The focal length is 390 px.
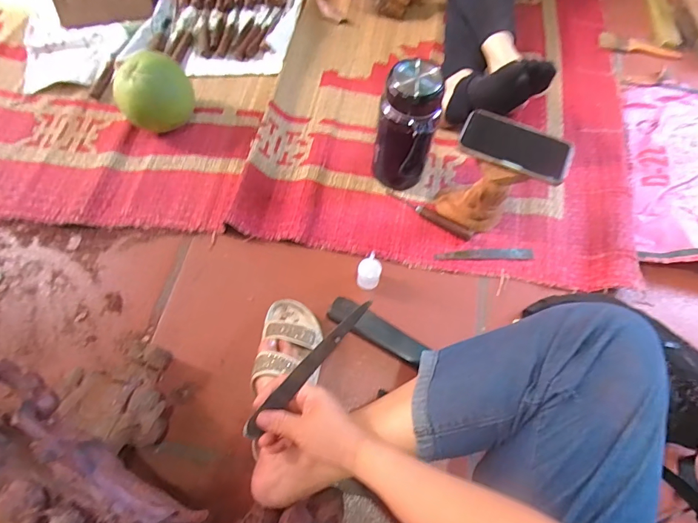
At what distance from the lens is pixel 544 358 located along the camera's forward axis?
38.0 centimetres

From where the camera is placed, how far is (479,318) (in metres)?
0.632

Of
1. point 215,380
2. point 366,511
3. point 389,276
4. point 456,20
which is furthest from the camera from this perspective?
point 456,20

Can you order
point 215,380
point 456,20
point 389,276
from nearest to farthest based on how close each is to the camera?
point 215,380
point 389,276
point 456,20

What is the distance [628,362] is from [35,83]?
1.068 meters

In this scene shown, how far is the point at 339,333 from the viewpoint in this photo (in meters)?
0.422

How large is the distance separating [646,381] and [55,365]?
752 millimetres

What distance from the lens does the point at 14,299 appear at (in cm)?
62.2

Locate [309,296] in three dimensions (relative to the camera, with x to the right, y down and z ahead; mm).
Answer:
(-64, 58, 626)

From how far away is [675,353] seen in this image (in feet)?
1.593

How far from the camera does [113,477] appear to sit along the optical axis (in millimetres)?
406

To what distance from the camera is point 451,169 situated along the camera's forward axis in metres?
0.749

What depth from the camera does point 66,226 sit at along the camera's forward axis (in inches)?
26.34

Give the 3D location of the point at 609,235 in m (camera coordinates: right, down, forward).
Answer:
(0.446, -0.044, 0.660)

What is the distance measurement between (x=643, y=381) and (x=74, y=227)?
827 millimetres

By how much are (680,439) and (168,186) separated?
882 mm

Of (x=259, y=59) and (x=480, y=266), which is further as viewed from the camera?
(x=259, y=59)

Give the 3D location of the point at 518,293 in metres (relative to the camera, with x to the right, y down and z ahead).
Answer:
(0.282, 0.054, 0.642)

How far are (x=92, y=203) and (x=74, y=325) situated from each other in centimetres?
21.2

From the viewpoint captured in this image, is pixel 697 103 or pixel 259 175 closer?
pixel 259 175

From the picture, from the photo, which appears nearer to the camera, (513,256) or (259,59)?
(513,256)

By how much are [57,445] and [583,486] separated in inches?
19.57

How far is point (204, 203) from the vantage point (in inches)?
27.40
